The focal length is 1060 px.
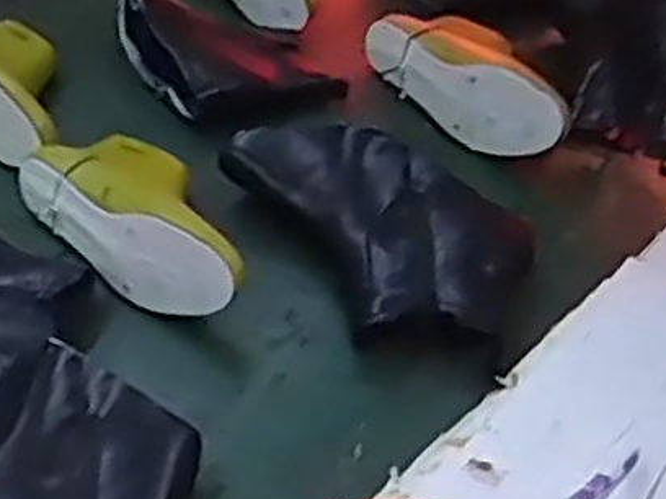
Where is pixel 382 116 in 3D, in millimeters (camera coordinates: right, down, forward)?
(46, -123, 986)

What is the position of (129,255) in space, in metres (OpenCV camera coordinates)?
(-0.148, 0.004, 0.766)

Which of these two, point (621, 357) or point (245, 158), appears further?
point (245, 158)

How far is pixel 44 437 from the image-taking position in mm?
642

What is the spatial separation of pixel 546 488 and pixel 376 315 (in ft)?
0.56

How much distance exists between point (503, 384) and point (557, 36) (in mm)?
473

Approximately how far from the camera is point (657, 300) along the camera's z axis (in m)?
0.77

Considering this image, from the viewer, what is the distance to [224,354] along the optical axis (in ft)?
2.53

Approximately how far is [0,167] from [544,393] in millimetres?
496

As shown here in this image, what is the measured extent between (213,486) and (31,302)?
18.3 centimetres

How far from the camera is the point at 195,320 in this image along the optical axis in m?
0.78

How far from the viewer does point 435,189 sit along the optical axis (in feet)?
2.68

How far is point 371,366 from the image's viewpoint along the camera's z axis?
74.1 centimetres

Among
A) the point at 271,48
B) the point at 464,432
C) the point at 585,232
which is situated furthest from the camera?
the point at 271,48

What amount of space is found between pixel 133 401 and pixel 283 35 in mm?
472

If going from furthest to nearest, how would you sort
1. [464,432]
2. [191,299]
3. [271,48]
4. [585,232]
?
[271,48]
[585,232]
[191,299]
[464,432]

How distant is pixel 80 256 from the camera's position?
0.82 metres

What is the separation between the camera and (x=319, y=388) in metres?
0.73

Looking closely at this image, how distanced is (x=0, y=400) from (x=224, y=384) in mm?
154

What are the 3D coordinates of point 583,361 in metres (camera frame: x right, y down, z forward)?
(0.168, 0.075, 0.726)

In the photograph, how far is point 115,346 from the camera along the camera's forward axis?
2.479 feet

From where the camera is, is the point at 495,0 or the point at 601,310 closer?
the point at 601,310

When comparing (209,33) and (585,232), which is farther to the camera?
(209,33)
